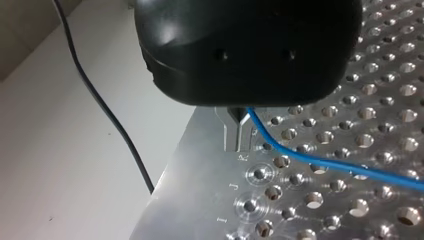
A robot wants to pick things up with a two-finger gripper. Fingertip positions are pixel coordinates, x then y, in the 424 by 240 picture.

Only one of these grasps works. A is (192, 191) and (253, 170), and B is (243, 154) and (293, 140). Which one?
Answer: B

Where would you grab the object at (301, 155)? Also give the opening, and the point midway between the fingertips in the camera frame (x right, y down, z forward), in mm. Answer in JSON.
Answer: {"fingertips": [[240, 167], [303, 147]], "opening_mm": 36, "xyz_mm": [31, 15, 166]}

